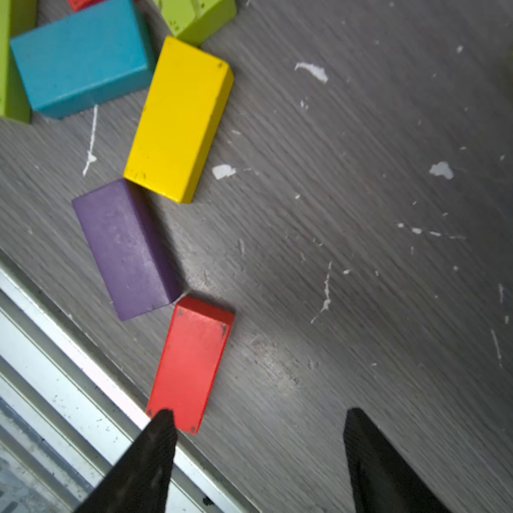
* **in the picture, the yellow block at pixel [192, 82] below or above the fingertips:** above
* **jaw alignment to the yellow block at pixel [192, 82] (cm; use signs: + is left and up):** (3.3, 9.6)
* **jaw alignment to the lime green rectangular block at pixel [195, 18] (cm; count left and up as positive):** (3.0, 11.8)
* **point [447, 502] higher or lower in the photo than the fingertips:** lower
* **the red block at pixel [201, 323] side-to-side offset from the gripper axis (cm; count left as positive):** 3.2
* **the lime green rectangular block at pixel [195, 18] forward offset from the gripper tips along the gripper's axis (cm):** 8.8
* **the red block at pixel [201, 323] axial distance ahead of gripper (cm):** 5.0
